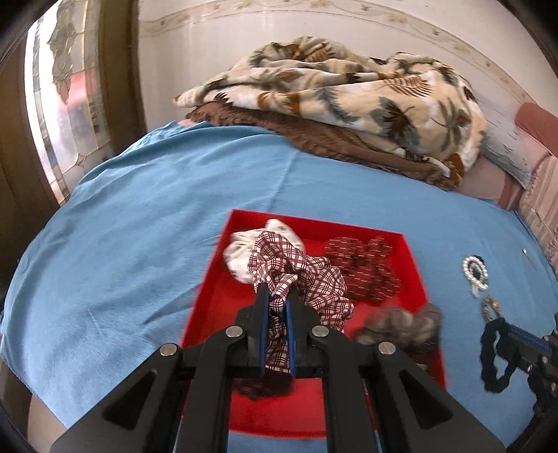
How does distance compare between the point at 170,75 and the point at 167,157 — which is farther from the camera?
the point at 170,75

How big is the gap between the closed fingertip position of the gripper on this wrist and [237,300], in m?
0.09

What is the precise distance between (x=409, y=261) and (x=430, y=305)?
87 millimetres

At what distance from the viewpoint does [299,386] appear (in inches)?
5.85

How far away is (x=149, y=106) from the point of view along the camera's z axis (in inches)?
31.00

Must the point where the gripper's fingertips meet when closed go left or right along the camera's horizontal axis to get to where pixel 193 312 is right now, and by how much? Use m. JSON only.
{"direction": "left", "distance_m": 0.069}

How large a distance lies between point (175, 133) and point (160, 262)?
44.5 cm

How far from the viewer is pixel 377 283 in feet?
0.68

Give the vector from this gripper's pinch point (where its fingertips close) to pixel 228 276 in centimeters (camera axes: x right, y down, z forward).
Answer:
(-5.2, 1.1, 9.4)

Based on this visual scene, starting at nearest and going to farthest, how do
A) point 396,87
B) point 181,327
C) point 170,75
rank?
point 181,327, point 396,87, point 170,75

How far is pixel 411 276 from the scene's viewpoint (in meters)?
0.22

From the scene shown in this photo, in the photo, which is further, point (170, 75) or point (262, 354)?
point (170, 75)

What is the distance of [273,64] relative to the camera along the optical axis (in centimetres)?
55.1

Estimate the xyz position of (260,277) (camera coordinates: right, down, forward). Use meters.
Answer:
(-0.010, 0.025, 0.119)

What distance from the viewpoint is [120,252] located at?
0.765ft

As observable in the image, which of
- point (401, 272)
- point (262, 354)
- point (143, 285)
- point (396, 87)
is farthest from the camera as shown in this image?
point (396, 87)

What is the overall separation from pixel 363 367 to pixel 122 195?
43.8cm

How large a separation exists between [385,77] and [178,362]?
2.276ft

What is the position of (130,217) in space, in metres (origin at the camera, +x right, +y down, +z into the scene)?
(-0.236, -0.026, 0.286)

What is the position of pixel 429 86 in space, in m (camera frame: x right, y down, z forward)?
(0.420, -0.409, 0.374)

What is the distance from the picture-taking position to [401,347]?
138mm

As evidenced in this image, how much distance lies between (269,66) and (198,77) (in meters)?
0.40

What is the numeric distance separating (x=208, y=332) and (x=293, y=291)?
118 mm

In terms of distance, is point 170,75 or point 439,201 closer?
point 439,201

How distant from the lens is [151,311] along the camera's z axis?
18.3cm

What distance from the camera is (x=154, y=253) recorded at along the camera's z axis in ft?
0.79

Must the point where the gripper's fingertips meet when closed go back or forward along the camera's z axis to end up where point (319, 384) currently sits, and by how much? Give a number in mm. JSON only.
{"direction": "forward", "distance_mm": 20}
